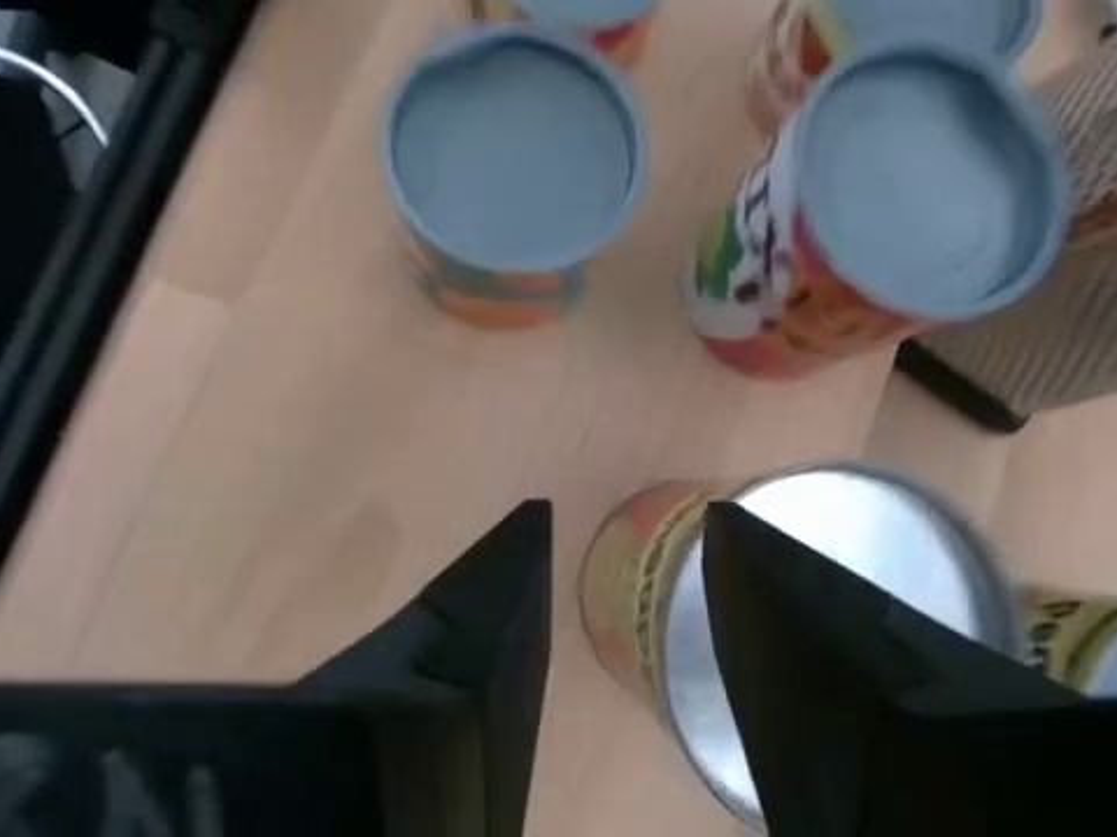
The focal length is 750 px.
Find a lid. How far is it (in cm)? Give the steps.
Position in the image: (927, 159)
Endpoints: (889, 48), (972, 314)
Size in pixels = √((972 − 889)² + (314 − 48)²) = 279 px
Actual size ≈ 6.3 cm
Depth = focal length × actual size ÷ size in pixels = 750 × 6.3 ÷ 279 = 16.9 cm
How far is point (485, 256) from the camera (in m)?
0.176
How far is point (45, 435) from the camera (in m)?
0.256
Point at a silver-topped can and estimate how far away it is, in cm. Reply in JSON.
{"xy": [850, 510], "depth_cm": 13.9}
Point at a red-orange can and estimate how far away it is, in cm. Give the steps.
Position in the image: (887, 231)
Endpoints: (822, 77), (908, 333)
Size in pixels = √((908 − 822)² + (333 − 77)²) = 270 px
Actual size ≈ 5.9 cm
Depth = focal length × actual size ÷ size in pixels = 750 × 5.9 ÷ 270 = 16.4 cm
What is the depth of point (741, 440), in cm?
23.6
